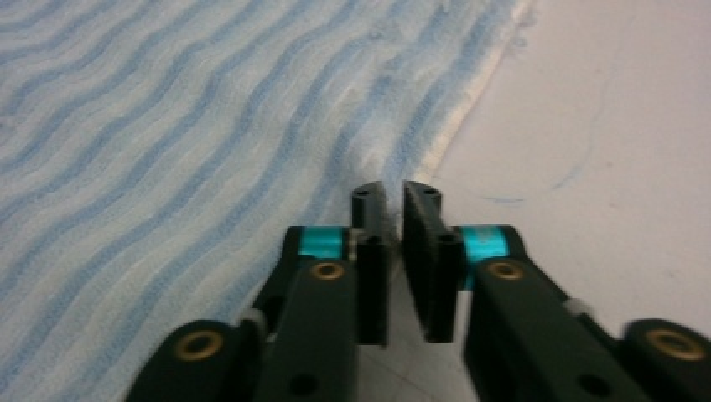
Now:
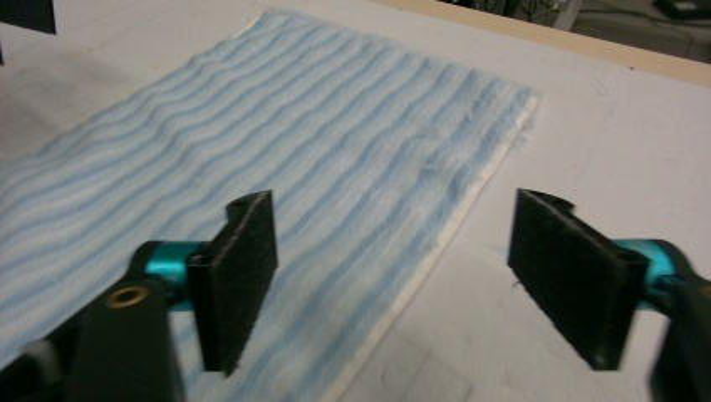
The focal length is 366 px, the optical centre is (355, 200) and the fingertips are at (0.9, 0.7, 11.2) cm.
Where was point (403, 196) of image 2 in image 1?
[347, 124]
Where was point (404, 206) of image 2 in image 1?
[351, 143]
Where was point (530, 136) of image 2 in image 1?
[531, 36]
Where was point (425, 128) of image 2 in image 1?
[379, 24]
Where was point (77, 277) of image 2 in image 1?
out of view
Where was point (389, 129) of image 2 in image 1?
[326, 27]
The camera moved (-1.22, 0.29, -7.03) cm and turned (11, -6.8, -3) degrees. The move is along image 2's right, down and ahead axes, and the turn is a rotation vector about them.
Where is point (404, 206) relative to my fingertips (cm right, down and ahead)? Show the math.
In image 1: (351, 143)
Lens distortion: small
Corrected for the turn = (351, 143) rotated by (-11, 6.8, 3) degrees = (396, 215)
Parallax in y = 215 - 206 = 9 px, too small to triangulate
Depth by eye ≈ 19.5 cm
Right of the camera = (x - centre x) × depth / focal length = (404 - 355) × 19.5 / 366 = 2.6 cm
Down from the camera = (y - centre y) × depth / focal length = (206 - 200) × 19.5 / 366 = 0.3 cm
Offset = (right, down, depth) - fingertips = (2.6, 0.3, 19.5) - (0.9, 0.7, 11.2) = (1.7, -0.4, 8.3) cm
If I closed now, would that point be between the fingertips? no
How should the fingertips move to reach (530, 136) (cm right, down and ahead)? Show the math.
In image 1: (531, 36)
Lens distortion: small
Corrected for the turn = (531, 36) rotated by (-11, 6.8, 3) degrees = (581, 117)
Parallax in x = 581 - 530 = 51 px
Pixels from centre = 581 - 355 = 226 px
Depth = (focal length × move right - pixels from centre × move ahead) / parallax = (366 × (-1.22) - 226 × (-7.03)) / 51 = (-446.52 - (-1588.78)) / 51 = 1142.26 / 51 = 22.4 cm
Right of the camera = (x - centre x) × depth / focal length = (530 - 355) × 22.4 / 366 = 10.7 cm
Down from the camera = (y - centre y) × depth / focal length = (136 - 200) × 22.4 / 366 = -3.9 cm
Offset = (right, down, depth) - fingertips = (10.7, -3.9, 22.4) - (0.9, 0.7, 11.2) = (9.8, -4.6, 11.2) cm
If I closed now, would that point be between the fingertips? no
